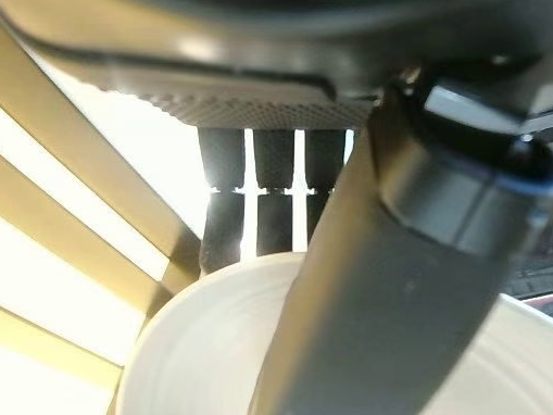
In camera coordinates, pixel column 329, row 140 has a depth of 108 millimetres.
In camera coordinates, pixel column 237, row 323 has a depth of 133 millimetres.
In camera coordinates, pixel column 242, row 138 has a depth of 118 millimetres.
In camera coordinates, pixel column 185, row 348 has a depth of 138 millimetres.
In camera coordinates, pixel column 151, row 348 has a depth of 139 millimetres.
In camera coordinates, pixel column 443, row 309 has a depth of 58 millimetres.
